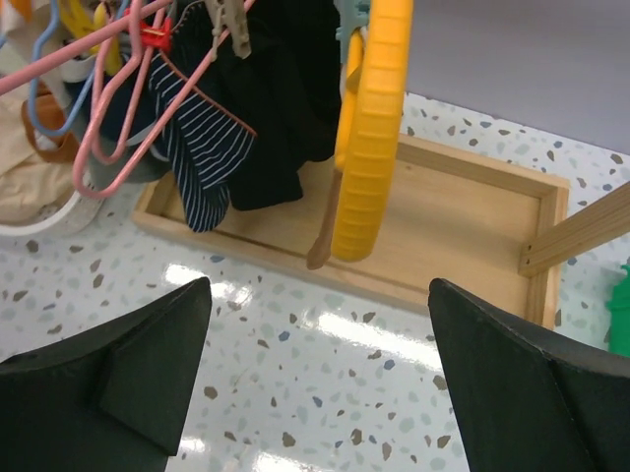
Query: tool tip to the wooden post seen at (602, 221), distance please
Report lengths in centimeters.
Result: It's 38.8 cm.
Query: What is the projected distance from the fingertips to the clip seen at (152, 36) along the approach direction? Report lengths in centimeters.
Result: Around 17.2 cm to go.
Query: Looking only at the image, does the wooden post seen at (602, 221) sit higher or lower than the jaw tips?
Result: The wooden post seen at (602, 221) is higher in the image.
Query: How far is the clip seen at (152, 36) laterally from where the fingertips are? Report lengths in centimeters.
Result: Something like 10.6 cm to the left.
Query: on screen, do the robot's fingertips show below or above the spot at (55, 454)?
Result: The robot's fingertips appear above the spot at (55, 454) in the frame.
